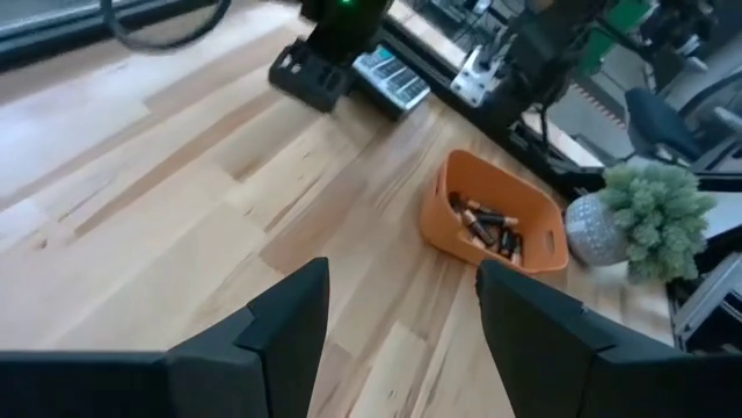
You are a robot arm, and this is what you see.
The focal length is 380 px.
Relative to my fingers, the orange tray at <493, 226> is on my right.
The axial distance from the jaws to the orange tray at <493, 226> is 30.9 cm.
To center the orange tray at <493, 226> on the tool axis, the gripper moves 12.8 cm right and 11.0 cm down.
